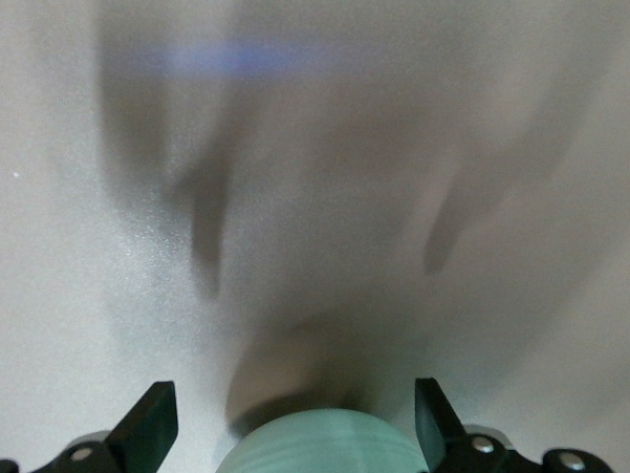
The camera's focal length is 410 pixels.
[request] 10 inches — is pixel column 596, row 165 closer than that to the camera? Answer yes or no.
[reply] Yes
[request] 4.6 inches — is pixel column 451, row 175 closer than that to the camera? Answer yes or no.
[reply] No
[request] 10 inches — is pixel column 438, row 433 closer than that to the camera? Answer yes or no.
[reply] Yes
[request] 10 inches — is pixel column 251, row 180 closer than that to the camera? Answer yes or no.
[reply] Yes
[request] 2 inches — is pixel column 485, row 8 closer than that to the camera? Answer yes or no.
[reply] No
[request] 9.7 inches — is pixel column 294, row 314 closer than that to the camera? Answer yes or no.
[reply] Yes
